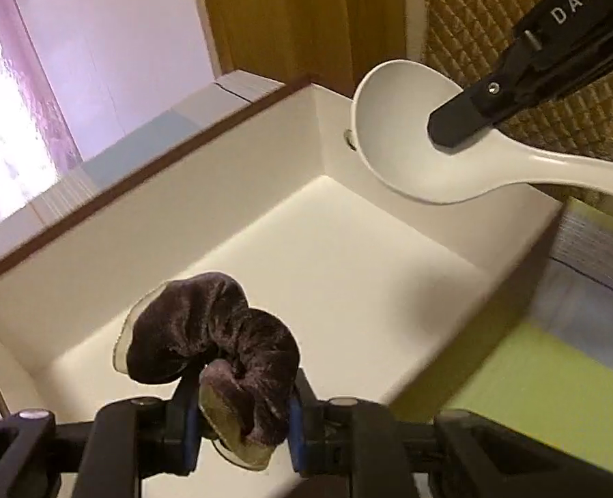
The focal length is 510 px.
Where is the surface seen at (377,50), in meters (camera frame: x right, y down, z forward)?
(0.150, -0.397, 0.963)

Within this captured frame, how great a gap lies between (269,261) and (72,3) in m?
0.783

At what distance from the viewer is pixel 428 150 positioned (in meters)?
0.214

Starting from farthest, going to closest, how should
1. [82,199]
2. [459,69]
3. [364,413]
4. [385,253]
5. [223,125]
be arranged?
[459,69], [82,199], [385,253], [223,125], [364,413]

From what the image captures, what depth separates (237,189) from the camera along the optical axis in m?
0.432

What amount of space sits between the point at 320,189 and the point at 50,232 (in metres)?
0.261

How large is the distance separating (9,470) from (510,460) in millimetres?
86

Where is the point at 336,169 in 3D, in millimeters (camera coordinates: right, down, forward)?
(29, -77, 488)

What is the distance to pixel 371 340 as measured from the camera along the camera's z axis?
1.229 ft

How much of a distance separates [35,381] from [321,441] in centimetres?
35.5

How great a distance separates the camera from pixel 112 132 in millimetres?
1146

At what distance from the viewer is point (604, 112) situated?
2.367ft

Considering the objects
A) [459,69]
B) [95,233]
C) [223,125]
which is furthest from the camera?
[459,69]

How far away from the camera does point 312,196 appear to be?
1.596 ft

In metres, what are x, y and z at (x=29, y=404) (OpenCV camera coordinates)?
(-0.182, 0.105, 0.291)

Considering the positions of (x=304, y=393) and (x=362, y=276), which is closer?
(x=304, y=393)

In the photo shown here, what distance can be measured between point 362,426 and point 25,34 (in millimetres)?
1418

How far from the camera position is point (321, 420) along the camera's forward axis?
0.102 metres

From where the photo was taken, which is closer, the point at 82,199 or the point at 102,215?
the point at 102,215

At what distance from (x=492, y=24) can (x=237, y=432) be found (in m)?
0.881

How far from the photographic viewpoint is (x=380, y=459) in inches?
3.14

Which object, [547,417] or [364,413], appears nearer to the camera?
[364,413]

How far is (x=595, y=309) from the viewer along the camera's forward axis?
370 millimetres
